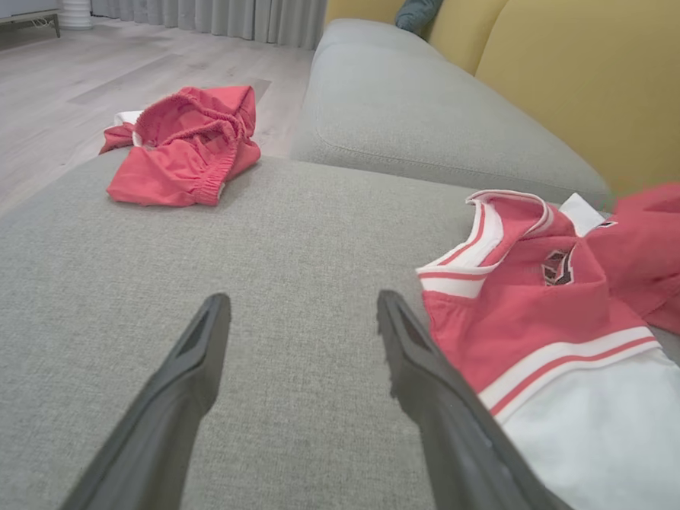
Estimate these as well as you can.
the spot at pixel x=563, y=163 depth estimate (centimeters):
69
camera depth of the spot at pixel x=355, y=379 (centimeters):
20
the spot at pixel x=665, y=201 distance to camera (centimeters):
29
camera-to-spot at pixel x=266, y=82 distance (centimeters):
219
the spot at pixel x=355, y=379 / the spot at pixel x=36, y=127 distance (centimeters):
155
